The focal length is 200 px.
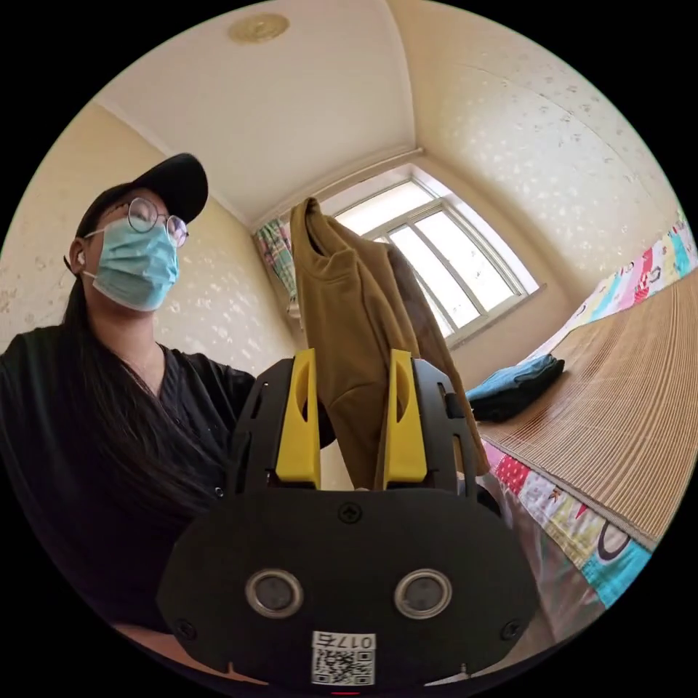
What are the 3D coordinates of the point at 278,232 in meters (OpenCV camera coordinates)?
(-0.659, -1.147, 1.635)

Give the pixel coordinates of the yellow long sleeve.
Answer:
(349, 305)

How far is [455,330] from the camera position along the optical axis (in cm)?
151.5

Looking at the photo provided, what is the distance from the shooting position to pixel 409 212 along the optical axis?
174.7 cm

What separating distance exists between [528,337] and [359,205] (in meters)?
2.12

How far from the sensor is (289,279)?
5.068 feet

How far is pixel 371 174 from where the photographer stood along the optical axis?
5.923ft

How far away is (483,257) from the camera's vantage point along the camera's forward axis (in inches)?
60.18

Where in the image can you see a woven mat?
[625, 407]

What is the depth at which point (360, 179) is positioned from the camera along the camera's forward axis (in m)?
1.82

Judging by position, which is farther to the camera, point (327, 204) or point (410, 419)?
point (327, 204)

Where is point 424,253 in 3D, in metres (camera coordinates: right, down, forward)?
(0.699, -0.943, 1.675)

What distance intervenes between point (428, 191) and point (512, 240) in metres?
1.08

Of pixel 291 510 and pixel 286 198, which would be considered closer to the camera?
pixel 291 510

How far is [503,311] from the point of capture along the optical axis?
4.191 ft

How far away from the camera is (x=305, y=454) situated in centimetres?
6.5

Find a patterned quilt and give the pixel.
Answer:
(574, 517)

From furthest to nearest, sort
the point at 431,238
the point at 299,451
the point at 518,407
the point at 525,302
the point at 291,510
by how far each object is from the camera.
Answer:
the point at 431,238
the point at 525,302
the point at 518,407
the point at 299,451
the point at 291,510

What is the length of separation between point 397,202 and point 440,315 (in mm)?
1373

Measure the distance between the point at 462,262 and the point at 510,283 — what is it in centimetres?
49.2
